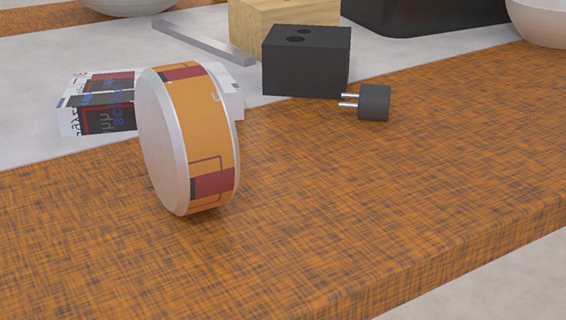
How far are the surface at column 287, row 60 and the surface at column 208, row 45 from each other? 140 millimeters
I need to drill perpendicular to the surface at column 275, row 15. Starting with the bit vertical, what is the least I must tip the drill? 90 degrees
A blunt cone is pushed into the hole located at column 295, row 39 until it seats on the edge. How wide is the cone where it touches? 16 millimeters
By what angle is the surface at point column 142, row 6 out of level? 44 degrees
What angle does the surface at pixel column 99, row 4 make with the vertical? 43 degrees
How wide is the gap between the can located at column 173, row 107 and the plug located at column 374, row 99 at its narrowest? 126 millimeters
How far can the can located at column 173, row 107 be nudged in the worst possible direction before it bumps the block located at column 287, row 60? 126 millimeters
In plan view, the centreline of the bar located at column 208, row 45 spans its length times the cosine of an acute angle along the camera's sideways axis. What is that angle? 49 degrees
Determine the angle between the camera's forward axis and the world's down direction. 61 degrees
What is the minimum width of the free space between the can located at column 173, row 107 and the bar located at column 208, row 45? 189 millimeters
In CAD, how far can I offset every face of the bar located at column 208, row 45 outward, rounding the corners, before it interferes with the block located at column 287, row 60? 25 millimeters
